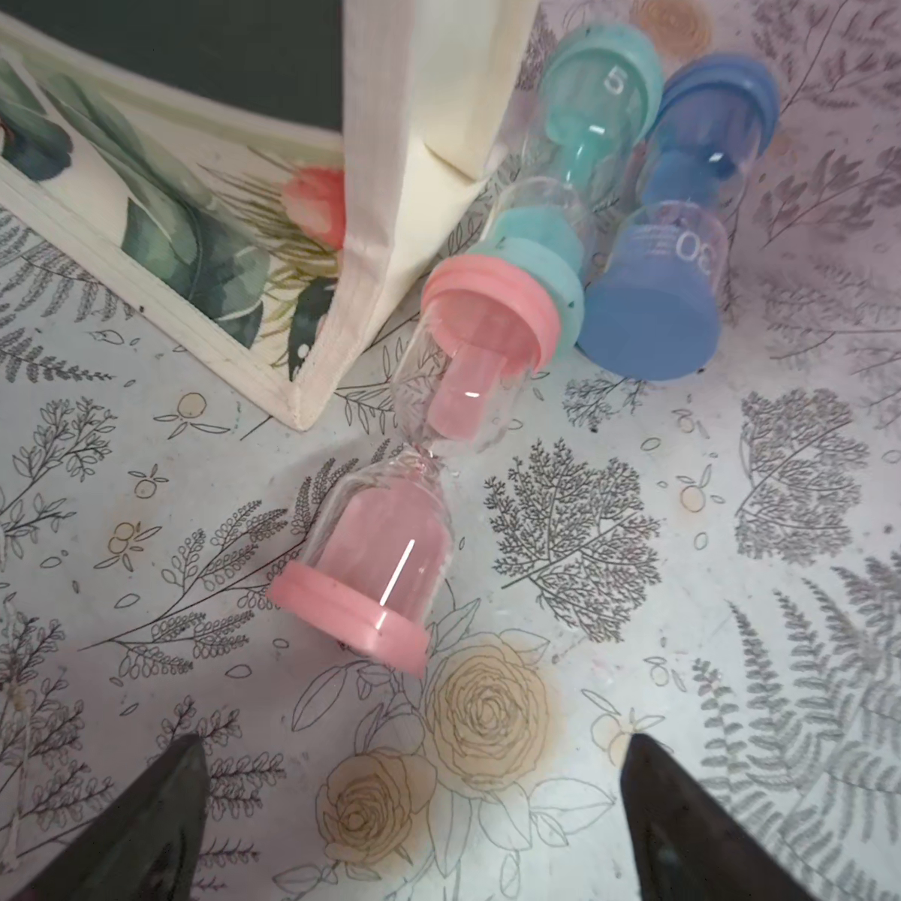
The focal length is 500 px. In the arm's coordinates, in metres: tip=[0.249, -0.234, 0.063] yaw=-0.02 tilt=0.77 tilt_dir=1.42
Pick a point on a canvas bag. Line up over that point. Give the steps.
Canvas bag: pixel (256, 185)
Where the gripper would land: (398, 710)
Offset right in the picture ≈ -0.039 m
Offset up in the picture ≈ 0.115 m
Picture right, in the arm's axes = (cos(yaw), sin(yaw)) = (cos(-0.02), sin(-0.02)) = (1.000, -0.020)
Picture up, in the arm's axes = (-sin(yaw), cos(yaw)) = (0.020, 1.000)
Move = offset right × picture right + offset up × picture up = -0.039 × (1.000, -0.020) + 0.115 × (0.020, 1.000) = (-0.037, 0.116) m
New position = tip + move = (0.249, -0.234) + (-0.037, 0.116) = (0.212, -0.118) m
Length of the move = √((-0.037)² + 0.116²) = 0.122 m
Already lined up (within 0.02 m)? 0.122 ≥ 0.02, so no
